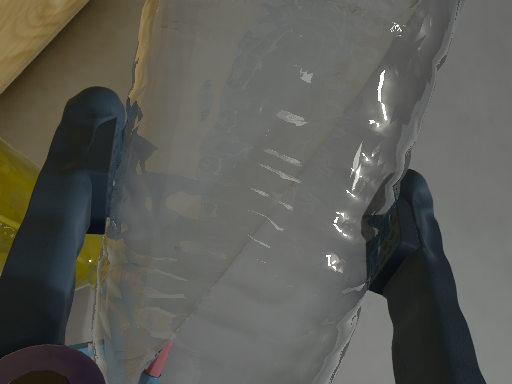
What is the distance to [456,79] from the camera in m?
0.50

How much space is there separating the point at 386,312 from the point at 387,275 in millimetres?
347

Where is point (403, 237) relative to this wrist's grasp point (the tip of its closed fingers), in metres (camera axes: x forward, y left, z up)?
(-0.028, -0.041, -0.022)

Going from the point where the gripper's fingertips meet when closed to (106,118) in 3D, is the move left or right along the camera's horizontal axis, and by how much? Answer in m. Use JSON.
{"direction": "left", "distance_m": 0.042}

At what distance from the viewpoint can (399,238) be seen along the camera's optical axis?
0.11 meters

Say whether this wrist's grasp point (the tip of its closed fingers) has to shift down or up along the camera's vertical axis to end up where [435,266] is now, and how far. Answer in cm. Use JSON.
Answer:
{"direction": "down", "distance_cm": 2.9}

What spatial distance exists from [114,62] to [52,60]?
0.168 feet

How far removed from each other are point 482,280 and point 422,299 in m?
0.46

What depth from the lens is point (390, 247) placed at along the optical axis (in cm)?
11.0

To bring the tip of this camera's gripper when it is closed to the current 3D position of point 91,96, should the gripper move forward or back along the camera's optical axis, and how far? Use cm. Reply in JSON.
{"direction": "back", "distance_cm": 2.4}

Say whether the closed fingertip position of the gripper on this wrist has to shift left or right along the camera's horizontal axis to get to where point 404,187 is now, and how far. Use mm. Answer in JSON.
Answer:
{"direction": "right", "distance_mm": 49}

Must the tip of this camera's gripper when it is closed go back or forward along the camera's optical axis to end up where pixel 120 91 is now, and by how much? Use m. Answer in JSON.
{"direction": "forward", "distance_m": 0.220}

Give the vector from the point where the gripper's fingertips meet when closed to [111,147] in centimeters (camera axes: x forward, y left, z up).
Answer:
(-3.4, 3.7, 0.3)

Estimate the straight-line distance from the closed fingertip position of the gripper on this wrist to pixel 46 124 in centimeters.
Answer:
27.1

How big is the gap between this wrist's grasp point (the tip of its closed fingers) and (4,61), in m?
0.26

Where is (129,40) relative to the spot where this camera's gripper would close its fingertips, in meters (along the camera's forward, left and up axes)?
(0.228, 0.118, 0.133)

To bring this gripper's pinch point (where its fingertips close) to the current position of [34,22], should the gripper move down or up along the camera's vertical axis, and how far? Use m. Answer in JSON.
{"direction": "up", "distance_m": 0.119}

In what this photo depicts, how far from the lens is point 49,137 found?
13.07 inches

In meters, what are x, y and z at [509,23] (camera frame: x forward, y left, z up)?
(0.540, -0.354, 0.236)

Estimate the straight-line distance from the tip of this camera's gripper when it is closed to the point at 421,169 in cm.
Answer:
38.3
